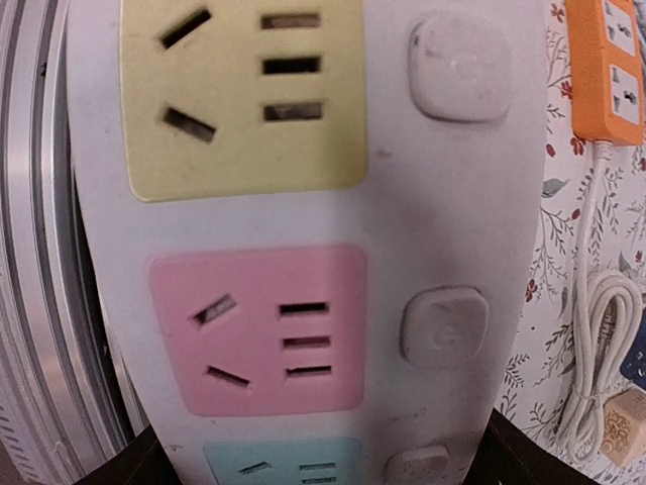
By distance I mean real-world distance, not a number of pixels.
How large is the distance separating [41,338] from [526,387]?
339mm

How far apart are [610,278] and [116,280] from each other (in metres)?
0.264

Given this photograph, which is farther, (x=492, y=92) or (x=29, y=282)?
(x=29, y=282)

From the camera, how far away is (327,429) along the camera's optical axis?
0.063 meters

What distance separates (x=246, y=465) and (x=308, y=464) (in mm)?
14

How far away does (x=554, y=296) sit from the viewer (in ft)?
0.653

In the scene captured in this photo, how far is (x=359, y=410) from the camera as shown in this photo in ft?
0.203

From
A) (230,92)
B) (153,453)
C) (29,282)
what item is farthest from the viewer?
(29,282)

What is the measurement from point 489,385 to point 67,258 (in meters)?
0.206

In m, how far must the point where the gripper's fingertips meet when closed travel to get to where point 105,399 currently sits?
0.178

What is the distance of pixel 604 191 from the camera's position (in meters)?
0.190

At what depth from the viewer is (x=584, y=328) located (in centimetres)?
18.7

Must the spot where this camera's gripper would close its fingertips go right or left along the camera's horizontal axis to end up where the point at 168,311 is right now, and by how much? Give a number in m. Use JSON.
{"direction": "left", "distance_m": 0.027}

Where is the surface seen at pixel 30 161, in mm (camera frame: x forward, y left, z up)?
(143, 167, 45)

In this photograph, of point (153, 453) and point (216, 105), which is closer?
point (216, 105)

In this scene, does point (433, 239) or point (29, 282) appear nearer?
point (433, 239)

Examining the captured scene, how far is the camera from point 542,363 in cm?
21.0

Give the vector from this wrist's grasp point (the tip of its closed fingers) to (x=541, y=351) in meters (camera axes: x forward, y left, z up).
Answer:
(0.114, -0.156, -0.027)

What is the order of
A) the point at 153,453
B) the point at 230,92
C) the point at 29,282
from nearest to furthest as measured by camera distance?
the point at 230,92 < the point at 153,453 < the point at 29,282

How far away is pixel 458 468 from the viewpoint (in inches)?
2.76

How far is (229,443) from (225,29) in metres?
0.076

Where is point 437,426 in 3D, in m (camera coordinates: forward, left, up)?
(0.066, -0.025, -0.041)

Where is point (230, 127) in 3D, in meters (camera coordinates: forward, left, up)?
(0.044, 0.013, 0.015)

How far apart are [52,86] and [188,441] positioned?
194 millimetres

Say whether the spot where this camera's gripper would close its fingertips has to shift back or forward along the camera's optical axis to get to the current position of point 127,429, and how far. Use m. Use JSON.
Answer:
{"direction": "forward", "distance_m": 0.101}

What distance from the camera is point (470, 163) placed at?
0.159 feet

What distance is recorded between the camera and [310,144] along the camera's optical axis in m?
0.046
